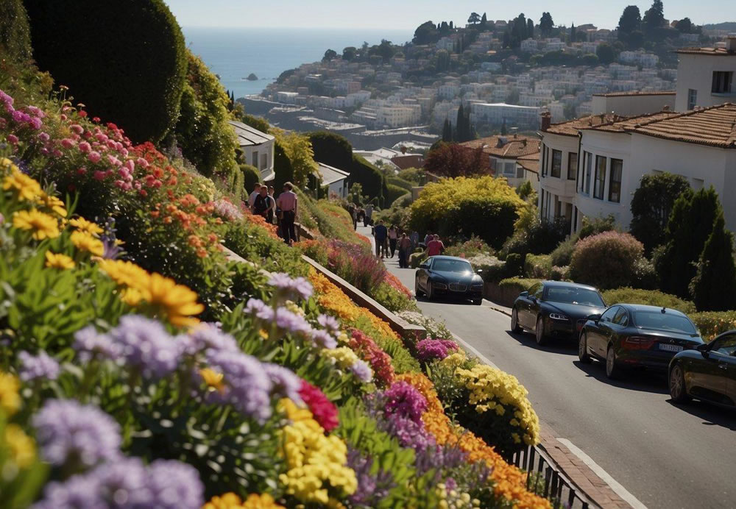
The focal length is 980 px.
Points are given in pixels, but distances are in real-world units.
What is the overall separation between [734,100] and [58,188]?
61.0m

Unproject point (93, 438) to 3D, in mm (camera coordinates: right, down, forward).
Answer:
(-701, 470, 2510)

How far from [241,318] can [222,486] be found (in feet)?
5.13

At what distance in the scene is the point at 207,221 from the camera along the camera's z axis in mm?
9094

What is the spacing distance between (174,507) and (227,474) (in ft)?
3.99

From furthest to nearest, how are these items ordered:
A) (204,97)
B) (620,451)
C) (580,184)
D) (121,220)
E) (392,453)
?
1. (580,184)
2. (204,97)
3. (620,451)
4. (121,220)
5. (392,453)

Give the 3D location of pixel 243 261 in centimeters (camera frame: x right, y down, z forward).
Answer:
(-107, 6, 852)

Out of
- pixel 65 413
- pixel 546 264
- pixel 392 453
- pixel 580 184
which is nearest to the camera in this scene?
pixel 65 413

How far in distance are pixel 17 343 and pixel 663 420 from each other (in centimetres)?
1082

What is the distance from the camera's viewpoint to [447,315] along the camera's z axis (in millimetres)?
24938

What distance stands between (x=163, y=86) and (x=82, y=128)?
7807mm

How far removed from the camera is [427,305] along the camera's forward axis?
27.3m

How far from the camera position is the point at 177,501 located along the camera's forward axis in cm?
258

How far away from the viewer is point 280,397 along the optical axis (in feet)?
13.4

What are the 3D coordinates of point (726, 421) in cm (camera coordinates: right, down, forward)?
(489, 228, 1341)

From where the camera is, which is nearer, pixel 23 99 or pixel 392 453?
pixel 392 453

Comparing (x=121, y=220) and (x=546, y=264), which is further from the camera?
(x=546, y=264)

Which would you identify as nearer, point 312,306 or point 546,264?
point 312,306

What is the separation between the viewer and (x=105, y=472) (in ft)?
8.21

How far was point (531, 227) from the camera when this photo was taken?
47219 millimetres

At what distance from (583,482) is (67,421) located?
7.58 meters

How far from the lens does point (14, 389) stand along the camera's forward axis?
303 cm

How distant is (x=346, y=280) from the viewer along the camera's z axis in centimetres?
1556
